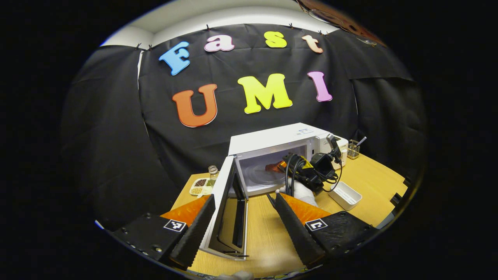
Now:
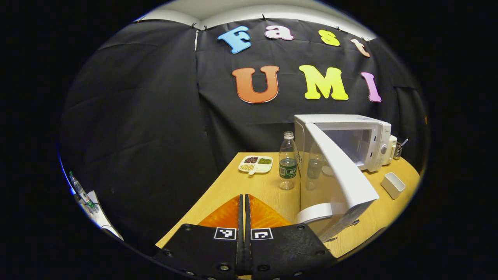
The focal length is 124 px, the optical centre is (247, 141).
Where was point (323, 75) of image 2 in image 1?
[264, 84]
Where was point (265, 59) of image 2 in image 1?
[203, 77]
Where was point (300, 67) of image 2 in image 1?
[239, 81]
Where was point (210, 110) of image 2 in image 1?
[158, 138]
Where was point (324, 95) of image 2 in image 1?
[265, 106]
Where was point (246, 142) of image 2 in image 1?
[196, 164]
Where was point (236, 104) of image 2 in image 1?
[180, 130]
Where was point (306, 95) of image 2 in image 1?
[246, 110]
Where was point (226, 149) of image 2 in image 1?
[181, 173]
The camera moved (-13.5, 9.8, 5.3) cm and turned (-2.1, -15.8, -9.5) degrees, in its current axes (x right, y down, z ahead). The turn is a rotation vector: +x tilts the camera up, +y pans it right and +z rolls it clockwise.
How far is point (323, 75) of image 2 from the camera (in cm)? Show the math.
In image 1: (264, 84)
Lens distortion: too large to triangulate
Depth ≈ 62.0 cm
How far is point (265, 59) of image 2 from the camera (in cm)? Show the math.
In image 1: (203, 77)
Lens distortion: too large to triangulate
Depth ≈ 65.4 cm
